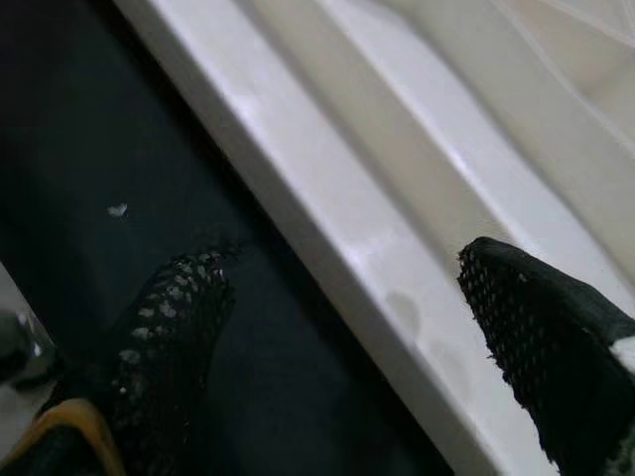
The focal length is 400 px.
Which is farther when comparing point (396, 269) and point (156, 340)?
point (396, 269)

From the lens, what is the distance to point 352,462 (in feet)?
0.420

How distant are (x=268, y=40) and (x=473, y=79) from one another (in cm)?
10.2

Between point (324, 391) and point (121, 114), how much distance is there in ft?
0.410

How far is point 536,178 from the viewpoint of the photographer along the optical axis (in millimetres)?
186

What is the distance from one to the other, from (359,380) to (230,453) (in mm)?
47

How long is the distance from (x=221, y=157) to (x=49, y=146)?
5.9cm

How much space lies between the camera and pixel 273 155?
135 millimetres

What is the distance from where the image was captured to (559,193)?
7.28 inches

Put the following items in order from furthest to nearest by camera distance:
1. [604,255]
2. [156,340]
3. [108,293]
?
1. [604,255]
2. [108,293]
3. [156,340]

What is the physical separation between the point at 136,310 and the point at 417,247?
0.328 ft

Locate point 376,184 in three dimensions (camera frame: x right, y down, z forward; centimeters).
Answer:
(2.2, -1.7, 14.9)

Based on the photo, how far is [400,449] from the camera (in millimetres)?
131

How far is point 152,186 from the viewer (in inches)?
5.70

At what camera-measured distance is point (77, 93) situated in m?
0.150

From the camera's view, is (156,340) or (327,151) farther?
(327,151)

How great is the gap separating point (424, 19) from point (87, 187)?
17.2 centimetres

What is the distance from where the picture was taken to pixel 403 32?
0.646 ft

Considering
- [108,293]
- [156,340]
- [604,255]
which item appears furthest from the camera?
[604,255]

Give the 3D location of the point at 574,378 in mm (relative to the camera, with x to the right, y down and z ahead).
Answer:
(40, 23, 62)

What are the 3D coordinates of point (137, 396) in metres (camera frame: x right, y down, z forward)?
(-0.025, 0.023, 0.056)

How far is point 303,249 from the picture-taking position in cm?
14.1

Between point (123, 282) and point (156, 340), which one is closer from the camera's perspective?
point (156, 340)
